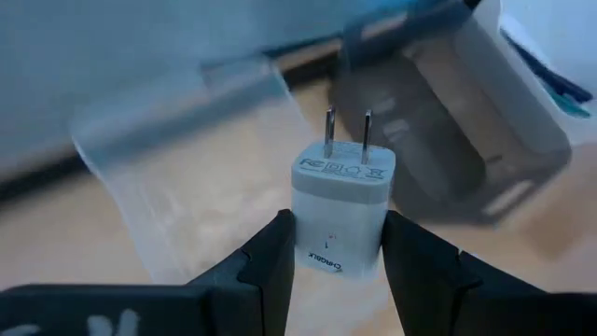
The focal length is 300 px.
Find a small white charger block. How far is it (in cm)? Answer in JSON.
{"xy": [340, 210], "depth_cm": 9.2}
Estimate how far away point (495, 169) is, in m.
0.326
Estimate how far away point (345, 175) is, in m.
0.091
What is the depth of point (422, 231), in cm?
8.5
